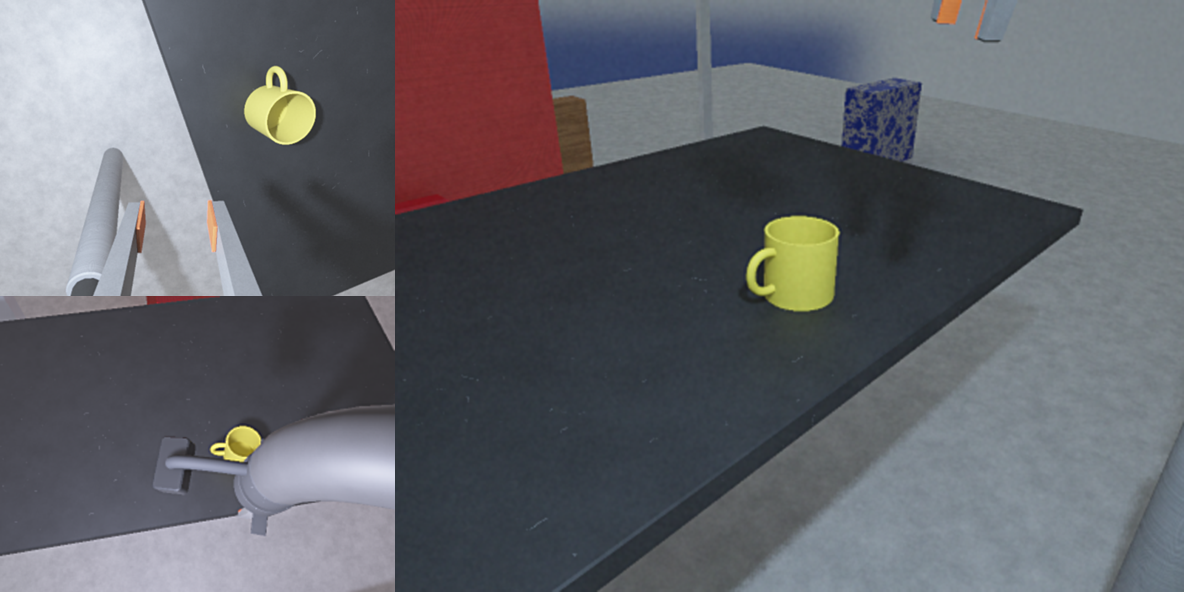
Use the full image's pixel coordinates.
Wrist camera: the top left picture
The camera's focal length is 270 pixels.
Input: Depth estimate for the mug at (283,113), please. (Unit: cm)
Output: Its depth is about 51.7 cm.
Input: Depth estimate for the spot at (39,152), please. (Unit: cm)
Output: Its depth is about 113.8 cm.
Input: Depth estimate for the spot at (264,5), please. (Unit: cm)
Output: Its depth is about 44.7 cm.
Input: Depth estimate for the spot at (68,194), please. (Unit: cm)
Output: Its depth is about 123.2 cm.
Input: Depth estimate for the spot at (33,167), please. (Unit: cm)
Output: Its depth is about 115.4 cm.
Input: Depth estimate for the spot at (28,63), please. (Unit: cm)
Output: Its depth is about 101.7 cm.
